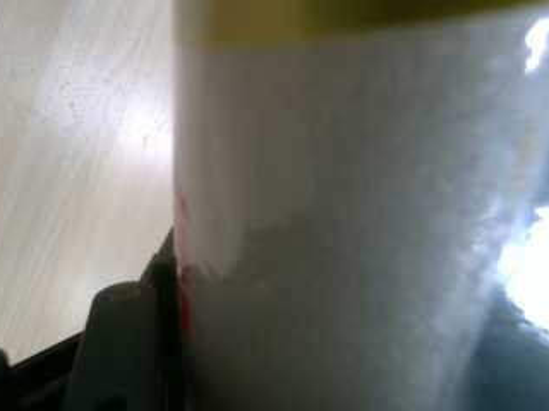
* **which nearer the surface at <45, 360> or the surface at <74, 40>:** surface at <45, 360>
* **d(the surface at <115, 120>, the surface at <60, 221>) (mm):** 84
* **the surface at <95, 244> range from camera (mm):** 306
* **depth of the surface at <78, 228> (mm):** 271
